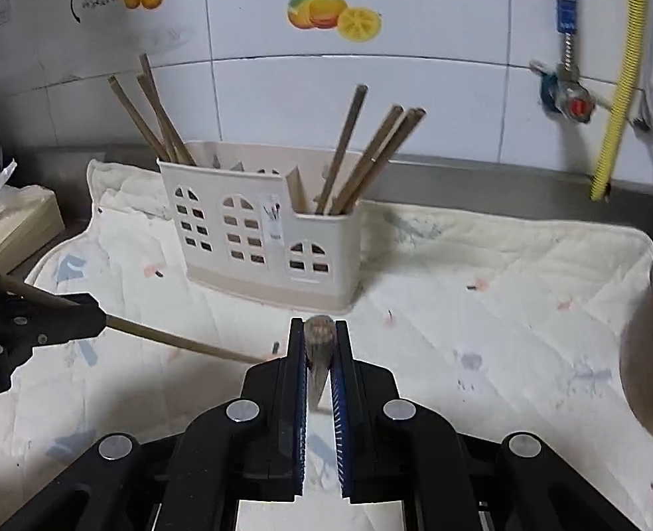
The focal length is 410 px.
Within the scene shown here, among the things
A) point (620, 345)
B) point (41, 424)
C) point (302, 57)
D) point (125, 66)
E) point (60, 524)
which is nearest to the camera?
point (60, 524)

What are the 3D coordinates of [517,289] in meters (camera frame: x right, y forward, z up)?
(0.204, 0.402, -0.029)

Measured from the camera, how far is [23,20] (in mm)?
431

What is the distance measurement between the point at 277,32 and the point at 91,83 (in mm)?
302

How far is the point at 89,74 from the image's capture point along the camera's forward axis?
467 millimetres

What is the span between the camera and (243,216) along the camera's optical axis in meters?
0.357

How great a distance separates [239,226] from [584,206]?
36.5cm

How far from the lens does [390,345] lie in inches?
14.11

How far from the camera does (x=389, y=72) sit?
38.5 centimetres

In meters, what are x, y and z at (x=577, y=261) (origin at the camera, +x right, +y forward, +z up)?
(0.278, 0.392, -0.002)

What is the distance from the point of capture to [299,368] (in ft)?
0.326

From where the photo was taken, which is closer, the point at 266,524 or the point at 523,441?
the point at 523,441

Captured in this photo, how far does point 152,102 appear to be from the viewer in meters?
0.292

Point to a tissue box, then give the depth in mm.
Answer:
(2, 224), 466 mm

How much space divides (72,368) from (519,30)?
1.795 ft

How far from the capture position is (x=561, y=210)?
0.392 meters

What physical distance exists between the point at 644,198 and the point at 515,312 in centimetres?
20.5

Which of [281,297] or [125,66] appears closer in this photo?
[281,297]
